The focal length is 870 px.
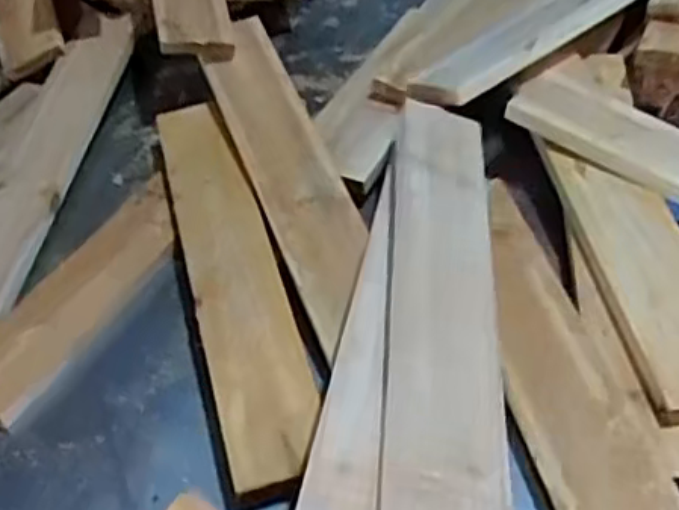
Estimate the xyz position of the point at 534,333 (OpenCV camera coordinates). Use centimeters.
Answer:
(16.5, 6.6, 74.8)

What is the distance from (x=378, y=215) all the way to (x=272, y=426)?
0.245m

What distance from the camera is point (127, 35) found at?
1.131 metres

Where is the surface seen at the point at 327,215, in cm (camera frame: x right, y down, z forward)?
(-1.2, -3.7, 83.0)

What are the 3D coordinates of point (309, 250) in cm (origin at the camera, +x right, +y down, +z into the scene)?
(-2.8, -0.4, 81.1)

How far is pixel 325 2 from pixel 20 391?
806 millimetres

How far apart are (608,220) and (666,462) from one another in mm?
267

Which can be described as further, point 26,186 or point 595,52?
point 595,52

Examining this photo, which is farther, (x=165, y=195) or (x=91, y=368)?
(x=165, y=195)

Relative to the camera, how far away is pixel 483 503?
21.66 inches

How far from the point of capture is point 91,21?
1162mm

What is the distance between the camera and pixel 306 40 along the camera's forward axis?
4.231ft

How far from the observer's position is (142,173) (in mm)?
1006

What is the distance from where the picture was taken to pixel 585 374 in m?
0.716

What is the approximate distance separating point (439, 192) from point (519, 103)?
16.7cm

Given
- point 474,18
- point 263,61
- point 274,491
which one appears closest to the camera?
point 274,491

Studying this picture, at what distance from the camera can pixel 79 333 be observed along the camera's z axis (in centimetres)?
79.6

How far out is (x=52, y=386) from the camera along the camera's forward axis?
755 millimetres

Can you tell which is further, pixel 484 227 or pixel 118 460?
pixel 484 227

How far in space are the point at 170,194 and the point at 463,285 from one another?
33.0cm

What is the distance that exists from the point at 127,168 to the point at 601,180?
525mm

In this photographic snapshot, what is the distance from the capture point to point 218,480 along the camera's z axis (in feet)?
2.230

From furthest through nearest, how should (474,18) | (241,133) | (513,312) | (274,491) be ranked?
(474,18) → (241,133) → (513,312) → (274,491)
